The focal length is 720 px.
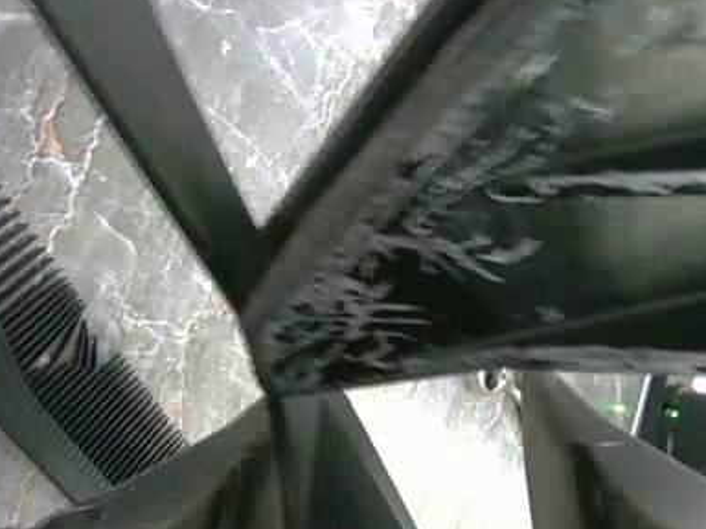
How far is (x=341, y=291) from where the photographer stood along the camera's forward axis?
82 mm

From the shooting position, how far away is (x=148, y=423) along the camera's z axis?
167 mm

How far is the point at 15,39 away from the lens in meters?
0.144

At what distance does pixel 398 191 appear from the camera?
0.073m

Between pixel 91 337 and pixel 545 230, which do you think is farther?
pixel 91 337

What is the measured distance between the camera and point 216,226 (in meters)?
0.082

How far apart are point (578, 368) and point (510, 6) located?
1.69 inches

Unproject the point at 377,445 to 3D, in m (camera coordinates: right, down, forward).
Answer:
(0.008, 0.059, 0.235)

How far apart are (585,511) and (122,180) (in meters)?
0.120

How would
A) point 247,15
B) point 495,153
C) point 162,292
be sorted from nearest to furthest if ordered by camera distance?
point 495,153
point 162,292
point 247,15

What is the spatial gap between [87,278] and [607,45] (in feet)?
0.401

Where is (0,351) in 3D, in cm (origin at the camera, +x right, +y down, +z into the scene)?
(-6.5, 1.6, 14.1)

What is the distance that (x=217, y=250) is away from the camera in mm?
83

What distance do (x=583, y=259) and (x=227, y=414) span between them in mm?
128

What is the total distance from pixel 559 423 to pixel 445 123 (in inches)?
2.17

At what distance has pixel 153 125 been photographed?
74 mm

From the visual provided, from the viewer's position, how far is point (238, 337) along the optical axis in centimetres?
18.8

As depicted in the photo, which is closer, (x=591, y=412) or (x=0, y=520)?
(x=591, y=412)

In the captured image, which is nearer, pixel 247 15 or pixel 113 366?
pixel 113 366

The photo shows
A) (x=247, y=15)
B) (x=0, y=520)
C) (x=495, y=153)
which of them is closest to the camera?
(x=495, y=153)

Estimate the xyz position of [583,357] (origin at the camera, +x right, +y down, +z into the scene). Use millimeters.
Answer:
(27, 11, 82)

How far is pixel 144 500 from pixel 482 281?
0.045m

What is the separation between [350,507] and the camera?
0.382 ft
